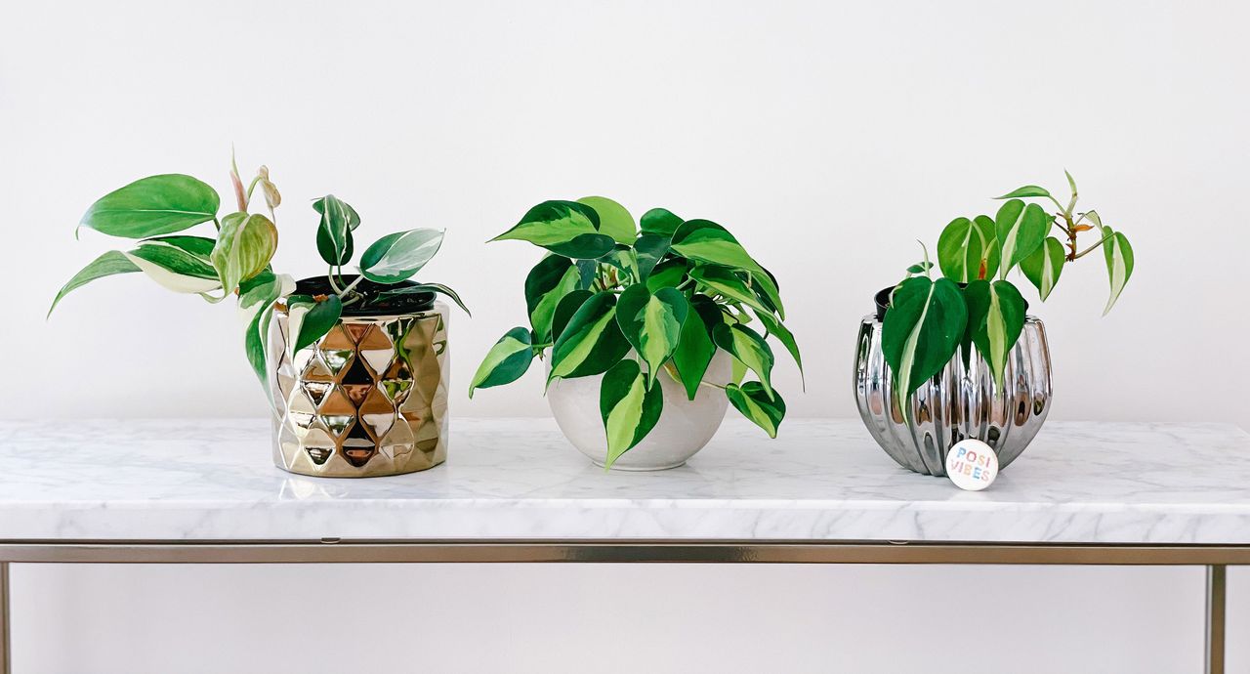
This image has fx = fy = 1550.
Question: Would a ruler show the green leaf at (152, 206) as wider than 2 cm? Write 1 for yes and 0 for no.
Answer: 1

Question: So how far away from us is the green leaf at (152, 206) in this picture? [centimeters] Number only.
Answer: 103.7

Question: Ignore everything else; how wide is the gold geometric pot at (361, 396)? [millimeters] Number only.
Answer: 115

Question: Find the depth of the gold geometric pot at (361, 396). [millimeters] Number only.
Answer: 1082

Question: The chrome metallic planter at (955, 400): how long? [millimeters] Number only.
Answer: 130

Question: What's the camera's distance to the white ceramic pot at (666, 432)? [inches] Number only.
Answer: 42.9

